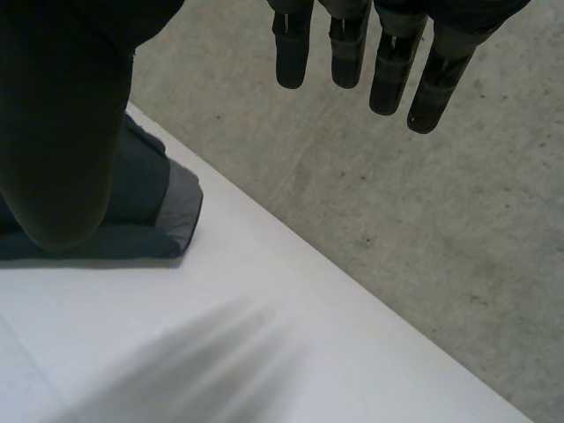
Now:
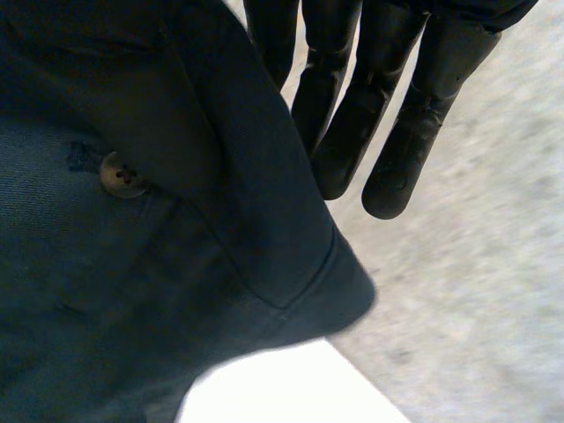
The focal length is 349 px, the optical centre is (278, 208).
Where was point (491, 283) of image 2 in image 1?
[436, 173]
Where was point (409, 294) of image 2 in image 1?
[371, 190]
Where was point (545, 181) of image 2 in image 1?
[478, 85]
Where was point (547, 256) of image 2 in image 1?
[479, 146]
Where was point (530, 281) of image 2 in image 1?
[466, 168]
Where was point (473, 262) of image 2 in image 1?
[422, 157]
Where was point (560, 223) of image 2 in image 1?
[488, 118]
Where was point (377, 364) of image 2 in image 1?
[346, 251]
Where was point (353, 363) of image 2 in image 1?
[327, 254]
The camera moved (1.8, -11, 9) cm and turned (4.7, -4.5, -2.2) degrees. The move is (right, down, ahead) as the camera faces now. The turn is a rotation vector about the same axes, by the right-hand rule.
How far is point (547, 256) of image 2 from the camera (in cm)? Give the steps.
Same point in image 1: (479, 146)
Lens distortion: small
With the camera's turn undone = (479, 146) rotated by (-4.7, 4.5, 2.2) degrees = (517, 181)
Shift in y = 181 - 256 = -75 px
Pixels from centre = 181 - 208 = -27 px
Depth = (focal length × move down - pixels from centre × move ahead) / shift = (349 × (-11) - (-27) × 9) / (-75) = (-3839 - (-243)) / (-75) = -3596 / (-75) = 47.9 cm
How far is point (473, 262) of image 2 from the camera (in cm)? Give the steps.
Same point in image 1: (422, 157)
Lens distortion: small
With the camera's turn undone = (422, 157) rotated by (-4.7, 4.5, 2.2) degrees = (455, 191)
Shift in y = 191 - 262 = -71 px
Pixels from centre = 191 - 208 = -17 px
Depth = (focal length × move down - pixels from centre × move ahead) / shift = (349 × (-11) - (-17) × 9) / (-71) = (-3839 - (-153)) / (-71) = -3686 / (-71) = 51.9 cm
